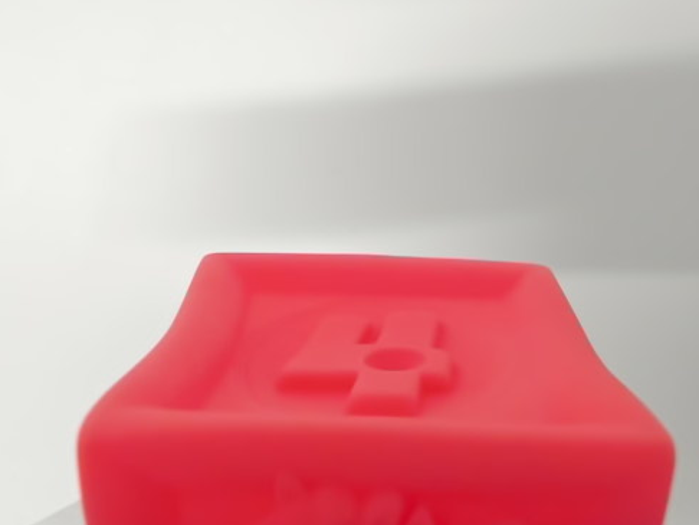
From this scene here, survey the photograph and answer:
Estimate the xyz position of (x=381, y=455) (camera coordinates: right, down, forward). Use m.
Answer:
(0.003, 0.019, 0.071)

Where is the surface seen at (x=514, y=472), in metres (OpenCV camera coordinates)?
(0.016, 0.021, 0.071)

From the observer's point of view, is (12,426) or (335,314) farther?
(12,426)

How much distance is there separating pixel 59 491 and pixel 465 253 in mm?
169

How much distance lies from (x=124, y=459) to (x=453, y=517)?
33 millimetres

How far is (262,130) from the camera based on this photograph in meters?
0.23

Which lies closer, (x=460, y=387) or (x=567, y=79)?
(x=460, y=387)

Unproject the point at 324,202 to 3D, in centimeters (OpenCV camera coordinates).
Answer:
(-0.8, -1.9, 23.2)

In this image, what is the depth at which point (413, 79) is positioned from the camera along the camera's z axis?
220mm

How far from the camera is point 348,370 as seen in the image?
8.2 centimetres

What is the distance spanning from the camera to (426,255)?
0.785ft

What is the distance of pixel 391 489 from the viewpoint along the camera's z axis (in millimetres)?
72

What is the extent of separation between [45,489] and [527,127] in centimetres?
21.0

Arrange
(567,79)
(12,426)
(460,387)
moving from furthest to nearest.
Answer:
(12,426)
(567,79)
(460,387)

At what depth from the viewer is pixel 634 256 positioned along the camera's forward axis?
232mm

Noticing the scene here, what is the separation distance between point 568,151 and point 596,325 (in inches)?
2.34

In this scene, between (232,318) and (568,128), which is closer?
(232,318)

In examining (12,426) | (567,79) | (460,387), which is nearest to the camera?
(460,387)

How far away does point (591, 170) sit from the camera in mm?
224

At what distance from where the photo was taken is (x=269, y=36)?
0.718 ft

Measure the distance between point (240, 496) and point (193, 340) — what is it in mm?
23

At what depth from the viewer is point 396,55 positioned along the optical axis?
21.8cm
